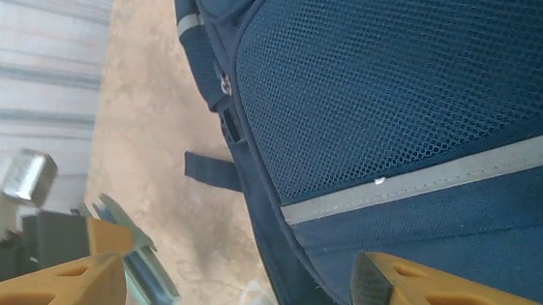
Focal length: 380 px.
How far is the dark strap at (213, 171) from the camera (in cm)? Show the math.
Actual size ≈ 2.4 cm
Opposite edges: (210, 185), (216, 159)
Size in the image = √((216 − 210)² + (185 − 159)²) = 27 px
Depth = focal length × actual size ÷ size in the image = 380 × 2.4 ÷ 27 = 33.8 cm
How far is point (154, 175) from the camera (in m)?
0.456
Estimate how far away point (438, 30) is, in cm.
12.2
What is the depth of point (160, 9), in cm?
46.6
